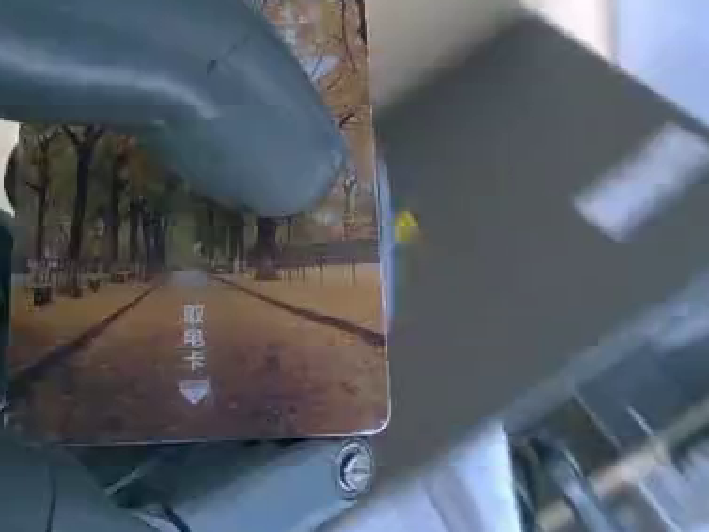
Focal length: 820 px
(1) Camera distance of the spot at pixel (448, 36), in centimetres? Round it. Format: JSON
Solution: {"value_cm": 52}
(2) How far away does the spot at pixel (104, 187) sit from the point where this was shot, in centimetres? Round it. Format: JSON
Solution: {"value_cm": 12}
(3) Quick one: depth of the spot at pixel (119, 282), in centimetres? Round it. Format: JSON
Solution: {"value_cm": 12}
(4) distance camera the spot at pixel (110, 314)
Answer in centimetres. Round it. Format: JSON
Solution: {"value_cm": 12}
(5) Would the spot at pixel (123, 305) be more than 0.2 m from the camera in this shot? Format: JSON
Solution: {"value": false}
